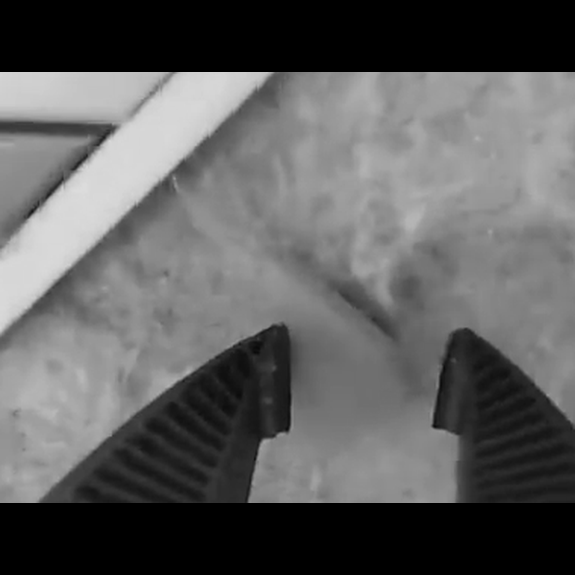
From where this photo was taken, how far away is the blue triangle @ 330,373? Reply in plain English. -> In this image, the depth of the blue triangle @ 330,373 is roughly 12.2 centimeters.
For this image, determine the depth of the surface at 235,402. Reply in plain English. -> The surface at 235,402 is at a depth of 10.6 centimeters.
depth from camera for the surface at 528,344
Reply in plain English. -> From the lens, the surface at 528,344 is about 12.8 centimeters away.
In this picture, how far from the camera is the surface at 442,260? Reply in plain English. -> Relative to the camera, the surface at 442,260 sits at a depth of 12.1 centimeters.
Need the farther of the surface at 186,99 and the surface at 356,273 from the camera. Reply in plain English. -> Comparing the surface at 356,273 and the surface at 186,99, the more distant object is the surface at 356,273.
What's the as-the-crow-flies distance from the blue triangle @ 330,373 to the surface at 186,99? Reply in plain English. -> The distance separating the blue triangle @ 330,373 and the surface at 186,99 is roughly 5.3 centimeters.
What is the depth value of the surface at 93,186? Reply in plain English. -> The camera depth at the surface at 93,186 is 10.8 centimeters.
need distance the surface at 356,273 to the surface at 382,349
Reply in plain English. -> The direct distance between the surface at 356,273 and the surface at 382,349 works out to 1.4 centimeters.
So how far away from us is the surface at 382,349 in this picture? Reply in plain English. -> The surface at 382,349 appears at a camera distance of 12.0 centimeters.
